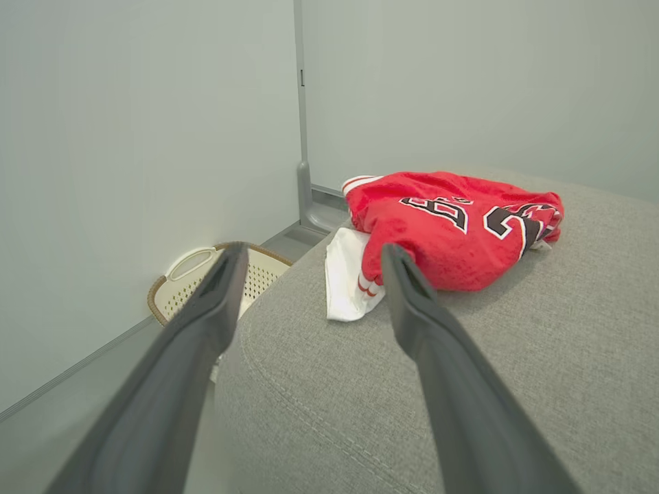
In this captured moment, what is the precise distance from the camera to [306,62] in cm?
95.0

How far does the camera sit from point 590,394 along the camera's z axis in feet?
0.752

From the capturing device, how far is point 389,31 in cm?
80.2

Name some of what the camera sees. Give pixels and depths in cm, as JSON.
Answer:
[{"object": "garment", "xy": [449, 227], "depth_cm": 27.2}]

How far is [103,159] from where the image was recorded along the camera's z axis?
47.2cm

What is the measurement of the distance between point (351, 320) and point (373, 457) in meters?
0.096

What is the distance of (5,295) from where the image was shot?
427 millimetres

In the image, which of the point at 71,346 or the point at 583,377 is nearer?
the point at 583,377

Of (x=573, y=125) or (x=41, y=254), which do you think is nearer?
(x=41, y=254)

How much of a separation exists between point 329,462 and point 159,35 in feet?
1.933

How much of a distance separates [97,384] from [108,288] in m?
0.171

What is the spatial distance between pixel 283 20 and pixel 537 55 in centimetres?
52.1

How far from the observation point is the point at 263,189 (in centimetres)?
78.0

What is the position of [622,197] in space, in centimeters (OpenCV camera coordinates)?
(37.4, -6.3, 43.9)

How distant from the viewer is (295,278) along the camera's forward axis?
0.346 meters

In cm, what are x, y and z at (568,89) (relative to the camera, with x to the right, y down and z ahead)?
(48.5, -32.0, 68.6)

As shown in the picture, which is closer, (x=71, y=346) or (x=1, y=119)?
(x=1, y=119)

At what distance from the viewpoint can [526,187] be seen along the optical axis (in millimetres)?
469
